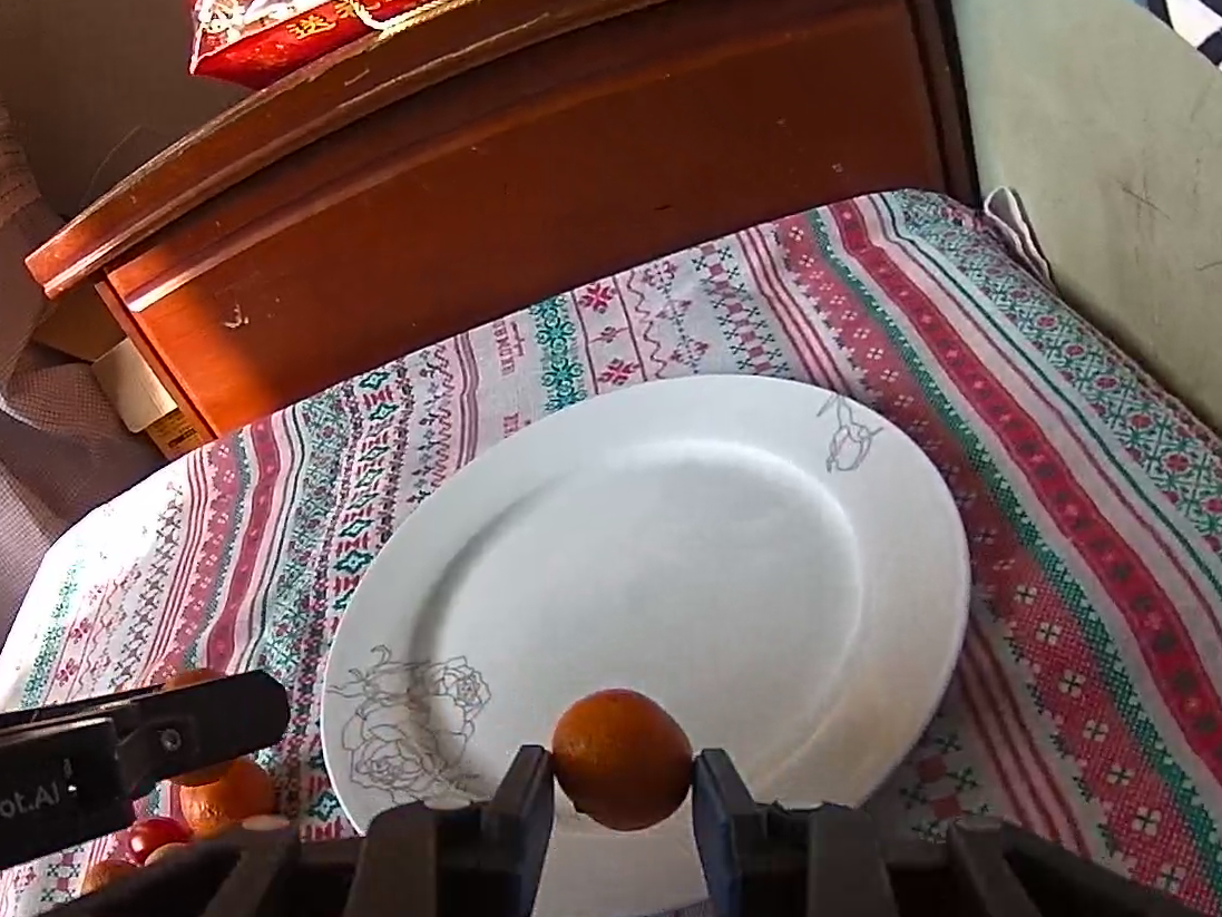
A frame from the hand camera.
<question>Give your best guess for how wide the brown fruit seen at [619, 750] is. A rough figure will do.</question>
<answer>around 26 millimetres</answer>
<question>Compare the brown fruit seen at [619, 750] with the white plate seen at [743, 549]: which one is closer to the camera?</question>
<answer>the brown fruit</answer>
